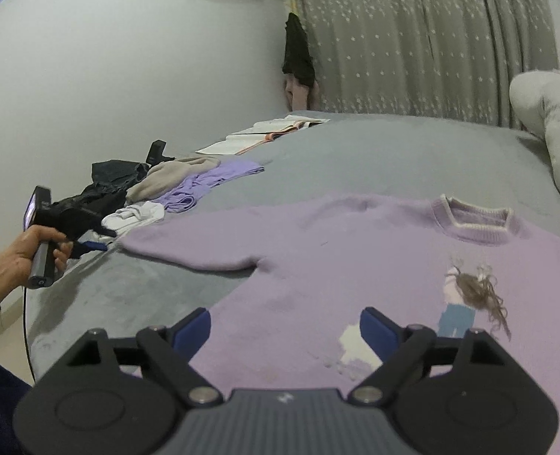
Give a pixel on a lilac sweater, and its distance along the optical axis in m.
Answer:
(354, 259), 0.306 m

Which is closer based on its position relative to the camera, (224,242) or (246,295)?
(246,295)

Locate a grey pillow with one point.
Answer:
[547, 114]

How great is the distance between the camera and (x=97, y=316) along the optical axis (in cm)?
30.8

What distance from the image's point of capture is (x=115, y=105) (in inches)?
54.70

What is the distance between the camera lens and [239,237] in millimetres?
413

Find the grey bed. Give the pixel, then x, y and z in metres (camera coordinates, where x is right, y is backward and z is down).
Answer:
[391,151], at (0.310, -0.715, -0.216)

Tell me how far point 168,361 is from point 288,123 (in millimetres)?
1343

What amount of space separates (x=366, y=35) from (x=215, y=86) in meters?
1.357

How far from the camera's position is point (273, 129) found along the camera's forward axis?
1.222m

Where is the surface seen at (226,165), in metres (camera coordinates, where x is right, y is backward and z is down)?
(-0.158, -0.800, -0.185)

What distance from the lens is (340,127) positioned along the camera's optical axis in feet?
3.668

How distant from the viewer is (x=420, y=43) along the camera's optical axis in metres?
1.649

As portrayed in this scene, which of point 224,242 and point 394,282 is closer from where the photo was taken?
point 394,282

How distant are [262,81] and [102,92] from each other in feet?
4.516

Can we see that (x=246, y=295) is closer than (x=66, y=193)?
Yes

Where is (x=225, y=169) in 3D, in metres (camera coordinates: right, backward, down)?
(-0.152, -0.757, -0.163)

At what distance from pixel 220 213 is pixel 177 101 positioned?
1.608 meters

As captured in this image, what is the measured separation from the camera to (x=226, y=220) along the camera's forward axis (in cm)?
46.6

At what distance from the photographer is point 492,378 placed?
0.047 metres
